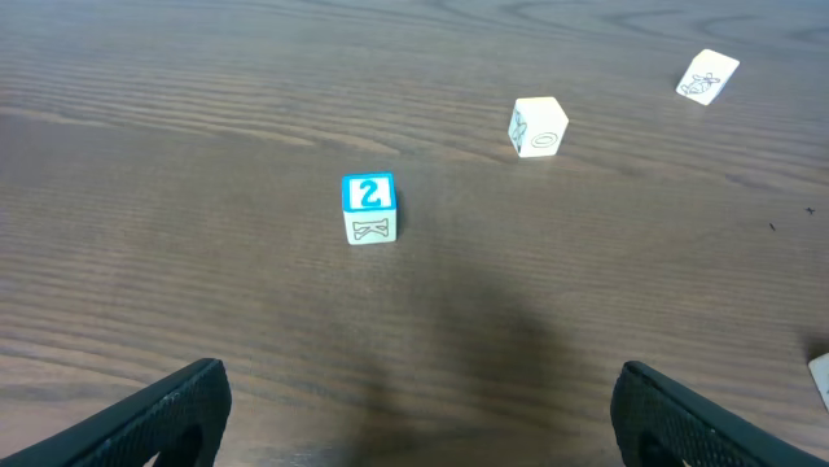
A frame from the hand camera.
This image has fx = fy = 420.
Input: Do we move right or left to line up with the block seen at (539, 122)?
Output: For the block seen at (539, 122), it's right.
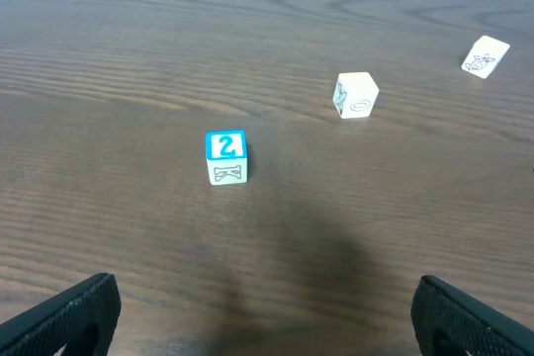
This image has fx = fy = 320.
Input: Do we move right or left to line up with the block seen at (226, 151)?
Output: For the block seen at (226, 151), it's left.
